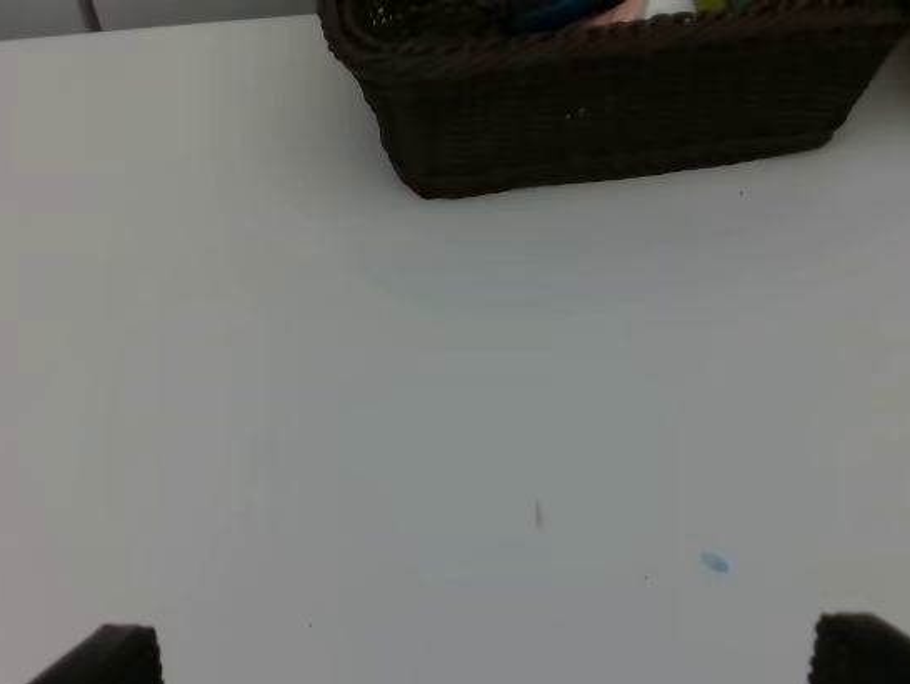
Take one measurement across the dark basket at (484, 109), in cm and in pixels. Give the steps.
Physical size ≈ 24.4 cm
Edges: (365, 98), (857, 98)
Size in pixels = 857 − 365 = 492 px
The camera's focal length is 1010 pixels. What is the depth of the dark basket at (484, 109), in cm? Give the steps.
Distance from the camera = focal length × physical size ÷ size in pixels = 1010 × 24.4 ÷ 492 = 50.1 cm
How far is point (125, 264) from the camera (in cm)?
50.5
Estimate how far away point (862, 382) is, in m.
0.452
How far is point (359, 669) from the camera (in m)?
0.377
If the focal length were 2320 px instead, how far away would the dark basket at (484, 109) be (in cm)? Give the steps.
Distance from the camera = focal length × physical size ÷ size in pixels = 2320 × 24.4 ÷ 492 = 115.1 cm
